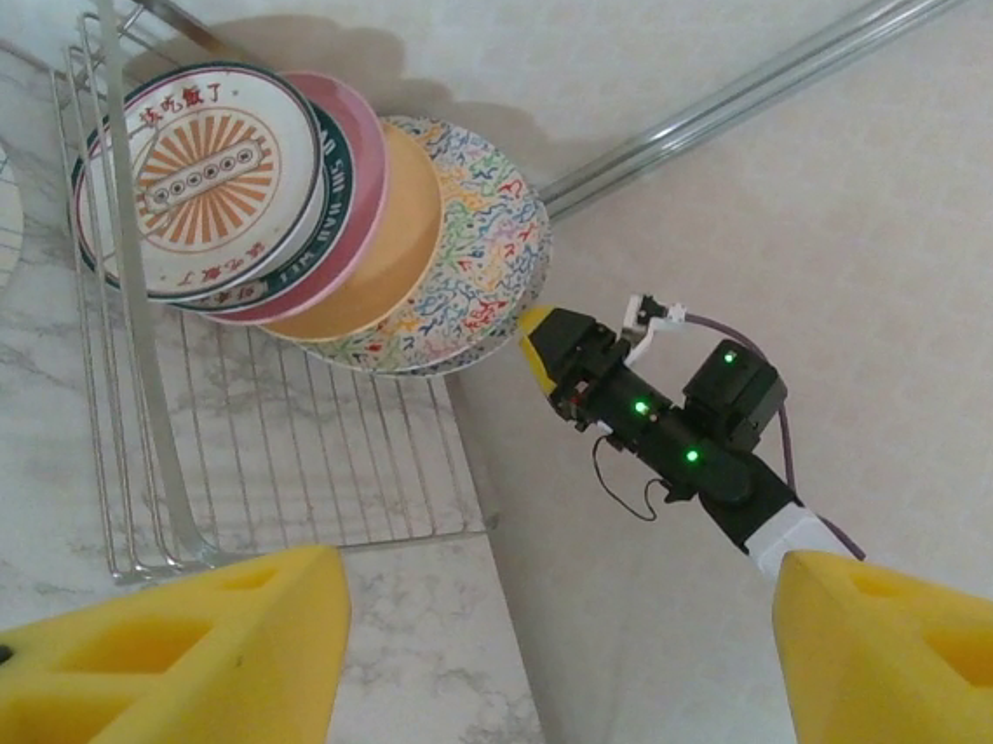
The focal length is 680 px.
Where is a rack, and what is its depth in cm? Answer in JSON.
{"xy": [241, 448], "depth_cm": 52.6}
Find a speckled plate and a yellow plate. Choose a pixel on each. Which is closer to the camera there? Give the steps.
Speckled plate: at (493, 248), depth ~ 60.9 cm
Yellow plate: at (396, 262), depth ~ 53.8 cm
Comparison: 53.8 < 60.9
Closer: yellow plate
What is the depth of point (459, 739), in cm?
61.0
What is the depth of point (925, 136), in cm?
71.2
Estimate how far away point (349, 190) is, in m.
0.477
